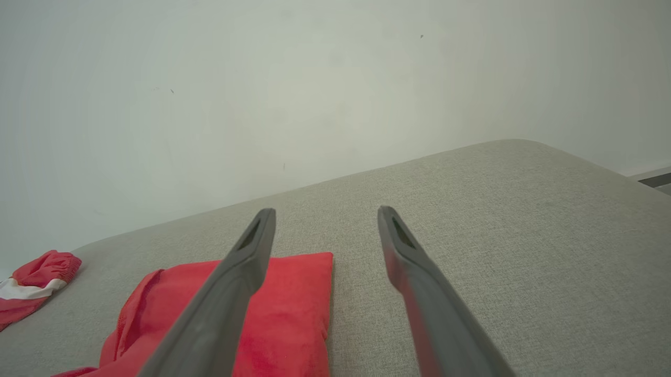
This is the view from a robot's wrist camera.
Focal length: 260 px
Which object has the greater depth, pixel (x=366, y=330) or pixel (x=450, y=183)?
pixel (x=450, y=183)
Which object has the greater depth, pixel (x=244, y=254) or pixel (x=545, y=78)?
pixel (x=545, y=78)
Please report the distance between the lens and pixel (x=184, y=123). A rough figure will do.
61 cm
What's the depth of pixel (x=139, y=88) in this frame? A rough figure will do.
57 cm
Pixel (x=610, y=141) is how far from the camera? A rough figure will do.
62 cm
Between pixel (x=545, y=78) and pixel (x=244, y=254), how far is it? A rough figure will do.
75 cm
